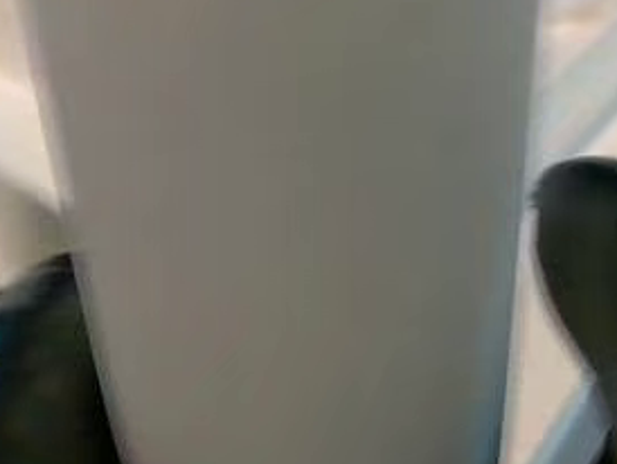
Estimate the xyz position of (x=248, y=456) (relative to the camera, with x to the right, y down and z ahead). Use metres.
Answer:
(-0.005, 0.017, 0.070)

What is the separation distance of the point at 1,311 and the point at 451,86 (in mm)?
39

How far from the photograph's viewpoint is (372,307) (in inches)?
2.55

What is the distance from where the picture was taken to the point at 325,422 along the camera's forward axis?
0.227ft

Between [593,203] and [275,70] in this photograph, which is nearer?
[275,70]

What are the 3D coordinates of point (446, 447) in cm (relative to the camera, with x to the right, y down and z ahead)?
(1.1, 1.7, 7.7)

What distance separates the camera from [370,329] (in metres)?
0.066

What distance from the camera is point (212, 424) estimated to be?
2.68 inches

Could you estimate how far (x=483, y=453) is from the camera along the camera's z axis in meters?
0.082

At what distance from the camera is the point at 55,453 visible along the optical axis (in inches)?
2.50

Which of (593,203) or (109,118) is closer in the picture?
(109,118)

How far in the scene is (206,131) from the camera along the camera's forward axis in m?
0.056

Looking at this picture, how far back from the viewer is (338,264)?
62 mm

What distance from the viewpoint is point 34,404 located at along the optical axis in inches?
2.53

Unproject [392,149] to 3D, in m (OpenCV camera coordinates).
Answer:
(0.005, -0.005, 0.059)

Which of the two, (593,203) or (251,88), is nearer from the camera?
(251,88)

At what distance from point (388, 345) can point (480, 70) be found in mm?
21
